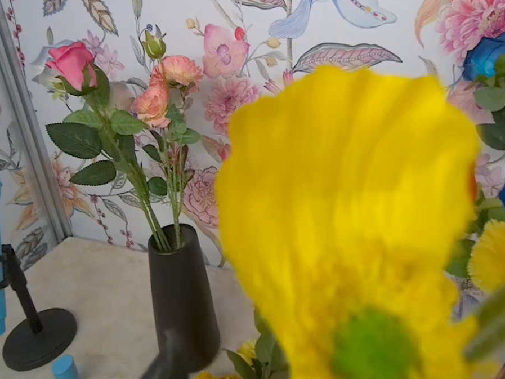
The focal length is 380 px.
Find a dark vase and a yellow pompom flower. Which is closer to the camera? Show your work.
Dark vase: at (184, 313), depth ≈ 55.3 cm
Yellow pompom flower: at (496, 243), depth ≈ 30.2 cm
Comparison: 30.2 < 55.3
Answer: yellow pompom flower
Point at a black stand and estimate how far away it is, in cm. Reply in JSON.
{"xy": [41, 337], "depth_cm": 65.3}
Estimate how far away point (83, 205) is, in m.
0.91
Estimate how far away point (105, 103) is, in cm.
52.5
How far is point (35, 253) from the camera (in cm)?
90.2
